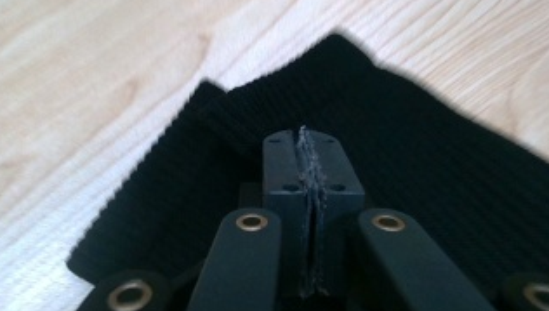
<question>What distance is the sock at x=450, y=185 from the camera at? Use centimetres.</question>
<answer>The distance from the camera to the sock at x=450, y=185 is 10.9cm.</answer>
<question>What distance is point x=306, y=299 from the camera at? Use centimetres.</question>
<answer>The distance from the camera to point x=306, y=299 is 8.8cm.</answer>
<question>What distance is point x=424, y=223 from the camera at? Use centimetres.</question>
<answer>The distance from the camera to point x=424, y=223 is 10.2cm.</answer>
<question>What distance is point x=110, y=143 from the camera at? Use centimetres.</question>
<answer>The distance from the camera to point x=110, y=143 is 13.0cm.</answer>
